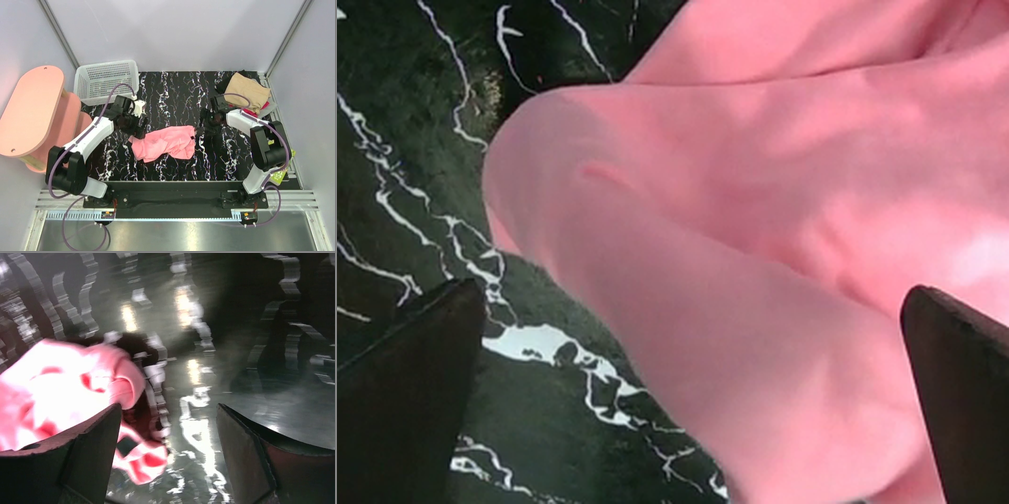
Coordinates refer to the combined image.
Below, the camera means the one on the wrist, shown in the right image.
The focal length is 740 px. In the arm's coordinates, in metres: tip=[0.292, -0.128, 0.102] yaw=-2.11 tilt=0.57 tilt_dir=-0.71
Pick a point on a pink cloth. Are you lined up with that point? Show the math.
Pink cloth: at (908, 185)
Where the gripper would land: (686, 275)
Offset right in the picture ~ 0.060 m
Offset up in the picture ~ 0.013 m
Picture right, in the arm's axes = (cos(yaw), sin(yaw)) = (cos(-2.11), sin(-2.11)) = (-0.513, -0.858)
Picture up, in the arm's axes = (-sin(yaw), cos(yaw)) = (0.858, -0.513)
Move = offset right * picture right + offset up * picture up = 0.060 * (-0.513, -0.858) + 0.013 * (0.858, -0.513) = (-0.020, -0.058) m
Target = tip + move = (0.292, -0.128) + (-0.020, -0.058) = (0.272, -0.186) m
Distance to move = sqrt((-0.020)**2 + (-0.058)**2) = 0.061 m
Lined up (within 0.02 m)? 0.061 >= 0.02, so no
